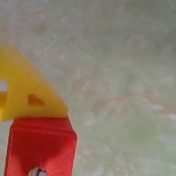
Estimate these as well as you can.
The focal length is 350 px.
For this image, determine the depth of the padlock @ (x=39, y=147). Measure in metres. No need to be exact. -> 0.10 m
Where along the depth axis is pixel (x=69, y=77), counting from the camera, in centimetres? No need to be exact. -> 41 cm
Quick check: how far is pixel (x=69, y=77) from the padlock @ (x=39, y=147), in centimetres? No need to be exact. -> 31 cm
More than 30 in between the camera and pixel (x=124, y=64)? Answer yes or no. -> No
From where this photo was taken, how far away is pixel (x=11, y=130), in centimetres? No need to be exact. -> 10 cm
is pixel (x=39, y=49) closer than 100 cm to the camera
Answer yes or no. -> Yes
